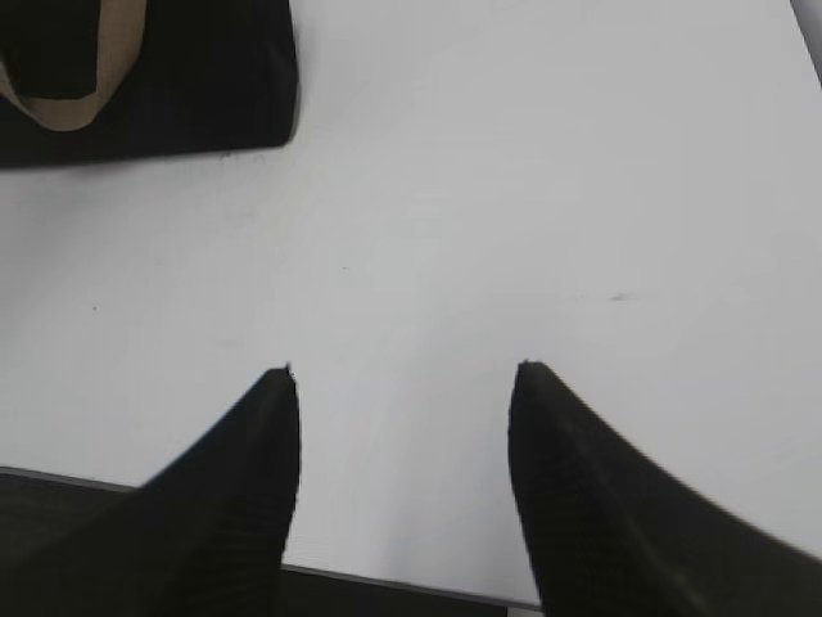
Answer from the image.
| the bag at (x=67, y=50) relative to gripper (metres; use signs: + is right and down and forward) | (-0.20, -0.04, +0.31) |
